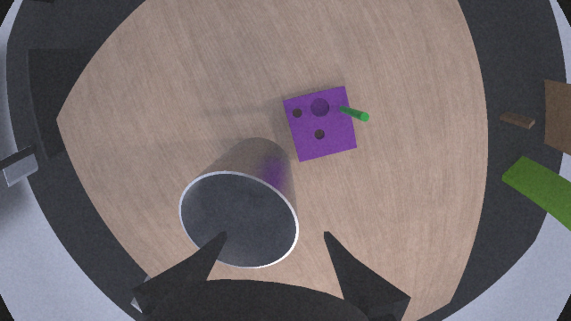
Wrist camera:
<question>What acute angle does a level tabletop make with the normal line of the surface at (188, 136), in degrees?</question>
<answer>90 degrees</answer>
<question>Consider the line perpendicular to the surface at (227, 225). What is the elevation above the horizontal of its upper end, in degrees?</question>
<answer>3 degrees</answer>
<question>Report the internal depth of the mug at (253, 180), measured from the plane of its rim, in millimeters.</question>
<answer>114 mm</answer>
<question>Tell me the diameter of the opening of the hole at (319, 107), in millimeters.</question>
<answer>21 mm</answer>
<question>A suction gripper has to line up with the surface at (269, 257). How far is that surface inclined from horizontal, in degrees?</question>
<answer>89 degrees</answer>
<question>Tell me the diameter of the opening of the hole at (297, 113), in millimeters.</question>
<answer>11 mm</answer>
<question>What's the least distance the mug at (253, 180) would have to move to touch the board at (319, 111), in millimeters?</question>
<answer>11 mm</answer>
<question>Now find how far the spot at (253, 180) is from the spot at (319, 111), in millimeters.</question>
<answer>119 mm</answer>
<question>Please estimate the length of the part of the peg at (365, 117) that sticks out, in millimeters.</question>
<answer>70 mm</answer>
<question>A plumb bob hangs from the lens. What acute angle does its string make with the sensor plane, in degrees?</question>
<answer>70 degrees</answer>
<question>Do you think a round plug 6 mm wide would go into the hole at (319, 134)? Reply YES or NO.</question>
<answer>YES</answer>
